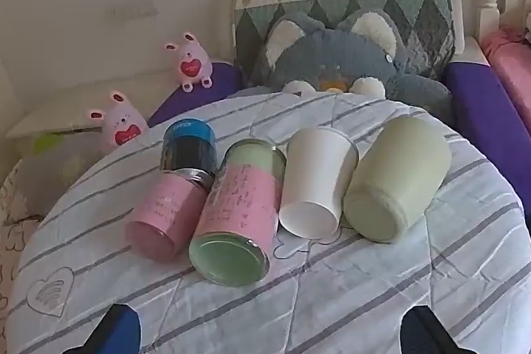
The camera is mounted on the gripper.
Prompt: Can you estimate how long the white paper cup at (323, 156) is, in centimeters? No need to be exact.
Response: I'd guess 11 centimeters.

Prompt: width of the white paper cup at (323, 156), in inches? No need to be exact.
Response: 2 inches wide.

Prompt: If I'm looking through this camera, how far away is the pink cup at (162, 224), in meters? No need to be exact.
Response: Roughly 0.34 meters.

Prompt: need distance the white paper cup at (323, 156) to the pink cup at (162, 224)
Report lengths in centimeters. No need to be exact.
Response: Roughly 16 centimeters in a straight line.

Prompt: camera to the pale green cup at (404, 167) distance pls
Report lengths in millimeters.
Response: Maybe 312 millimeters.

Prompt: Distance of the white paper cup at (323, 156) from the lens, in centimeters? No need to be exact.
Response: 35 centimeters from the camera.

